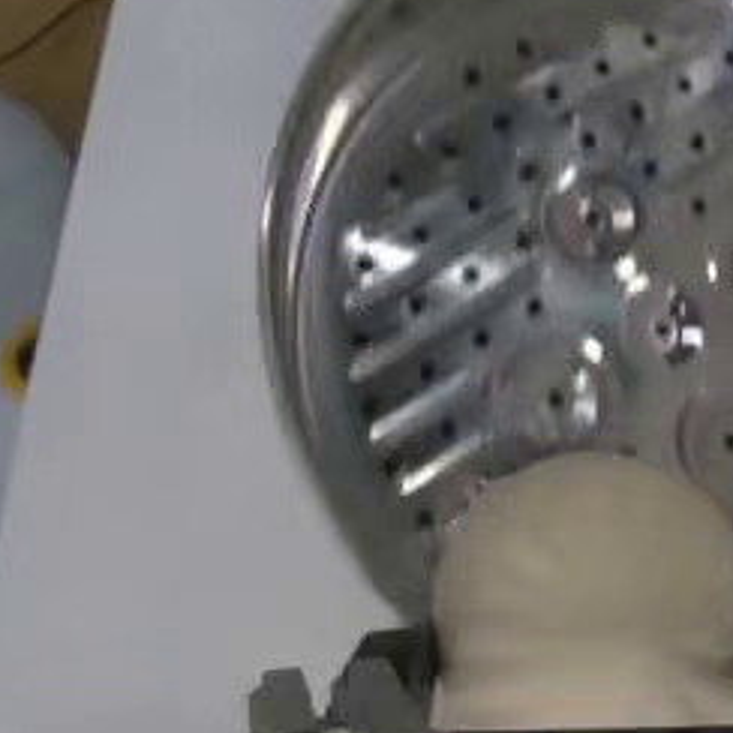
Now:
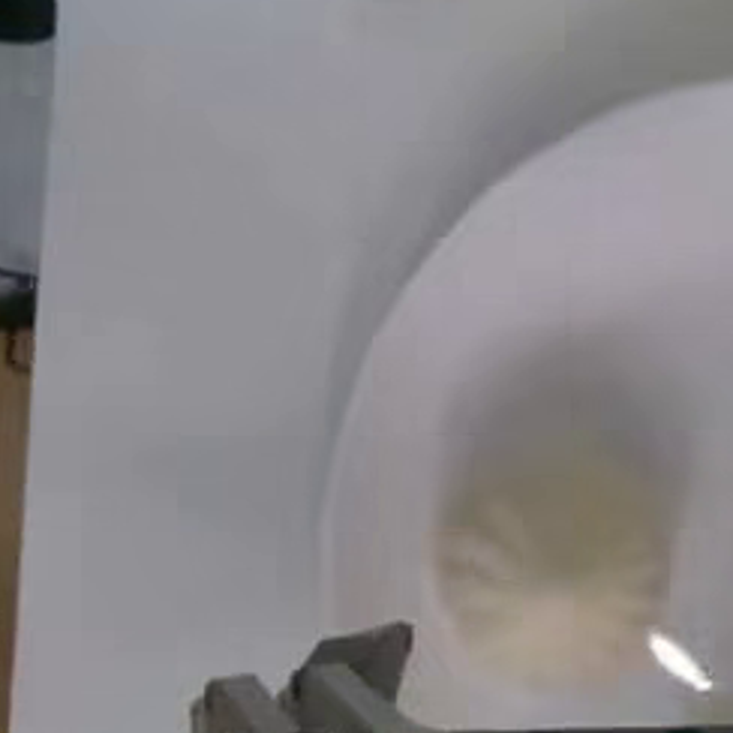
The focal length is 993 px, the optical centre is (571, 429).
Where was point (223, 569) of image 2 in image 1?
out of view
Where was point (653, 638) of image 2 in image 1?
out of view
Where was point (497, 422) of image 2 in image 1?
out of view
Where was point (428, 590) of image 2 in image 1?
out of view
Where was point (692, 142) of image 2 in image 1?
out of view
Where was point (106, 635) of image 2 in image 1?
out of view
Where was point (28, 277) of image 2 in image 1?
out of view
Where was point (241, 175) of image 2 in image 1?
out of view
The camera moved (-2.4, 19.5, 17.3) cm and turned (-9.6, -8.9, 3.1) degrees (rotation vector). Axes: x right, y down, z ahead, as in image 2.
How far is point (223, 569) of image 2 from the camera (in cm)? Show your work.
Same point in image 1: out of view, so can't triangulate
Depth by eye: about 35.4 cm
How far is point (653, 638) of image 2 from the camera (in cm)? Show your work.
Same point in image 1: out of view, so can't triangulate
Depth by eye: about 35.6 cm
